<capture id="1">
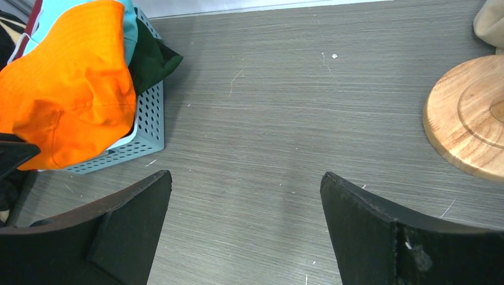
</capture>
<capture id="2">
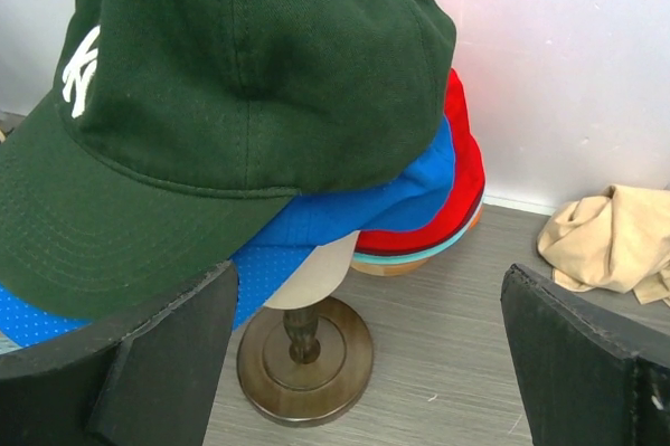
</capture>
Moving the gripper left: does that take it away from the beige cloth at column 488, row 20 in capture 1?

yes

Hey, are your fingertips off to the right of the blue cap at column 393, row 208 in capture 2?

no

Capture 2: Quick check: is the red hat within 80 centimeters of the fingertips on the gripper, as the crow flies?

yes

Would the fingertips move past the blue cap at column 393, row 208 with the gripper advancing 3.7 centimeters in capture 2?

no

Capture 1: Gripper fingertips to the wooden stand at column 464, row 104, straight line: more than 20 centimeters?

yes

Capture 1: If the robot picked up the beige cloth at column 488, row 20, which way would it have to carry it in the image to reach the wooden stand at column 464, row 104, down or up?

down

